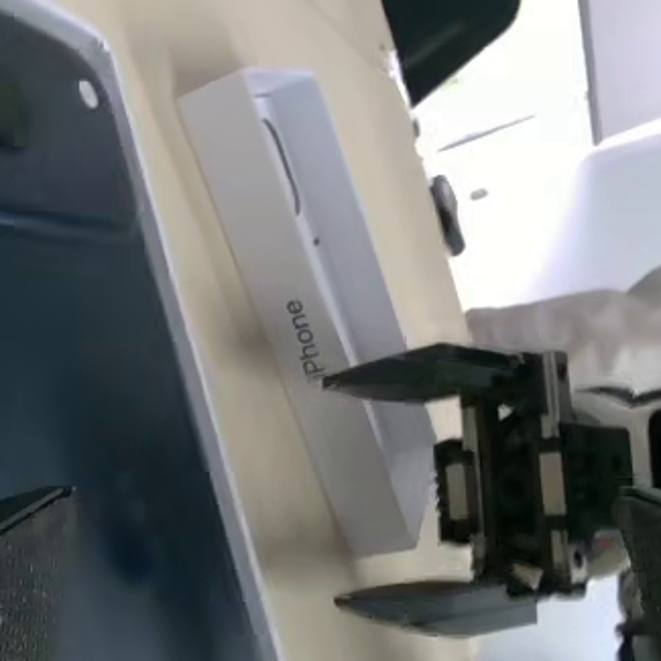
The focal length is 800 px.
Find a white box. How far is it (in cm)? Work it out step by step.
Location: (259, 125)
Endpoints: (241, 72), (411, 545)
Span in the image = √((411 - 241)² + (545 - 72)²) = 503 px
Real span ≈ 19.8 cm
Distance from the camera = focal length · real span / span in the image = 800 · 19.8 / 503 = 31.5 cm
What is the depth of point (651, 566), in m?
0.097
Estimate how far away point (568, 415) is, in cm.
24.7
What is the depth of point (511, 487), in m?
0.251
